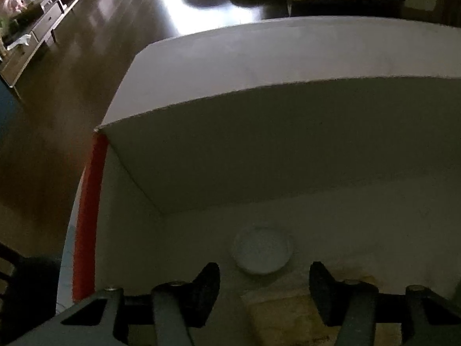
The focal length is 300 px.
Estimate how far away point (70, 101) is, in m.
1.455
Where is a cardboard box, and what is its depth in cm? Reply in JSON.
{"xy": [308, 140], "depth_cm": 17.7}
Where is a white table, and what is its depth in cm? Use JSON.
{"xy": [346, 50], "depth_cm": 31.9}
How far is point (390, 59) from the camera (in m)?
0.311
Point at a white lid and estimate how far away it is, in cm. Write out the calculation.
Pixel: (261, 249)
Edge pixels: (232, 256), (292, 244)
Size in the image = sqrt((292 - 232)^2 + (256 - 244)^2) = 61 px
Physical size: about 4.3 cm
Depth = focal length * physical size / size in the image = 300 * 4.3 / 61 = 21.1 cm
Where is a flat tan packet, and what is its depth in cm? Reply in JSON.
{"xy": [288, 314], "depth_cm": 16.5}
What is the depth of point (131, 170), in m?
0.171
